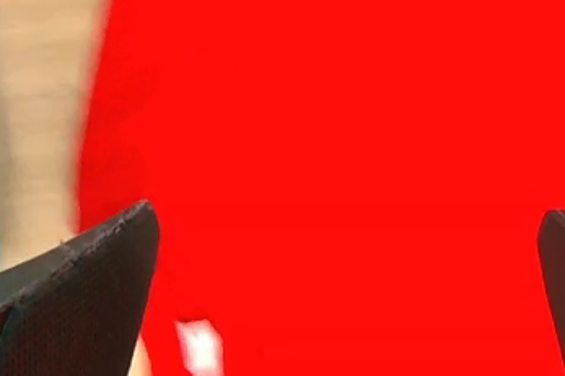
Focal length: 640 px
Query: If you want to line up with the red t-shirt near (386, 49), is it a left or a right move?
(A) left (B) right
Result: (B)
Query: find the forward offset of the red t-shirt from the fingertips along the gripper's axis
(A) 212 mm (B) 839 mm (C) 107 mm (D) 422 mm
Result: (A)
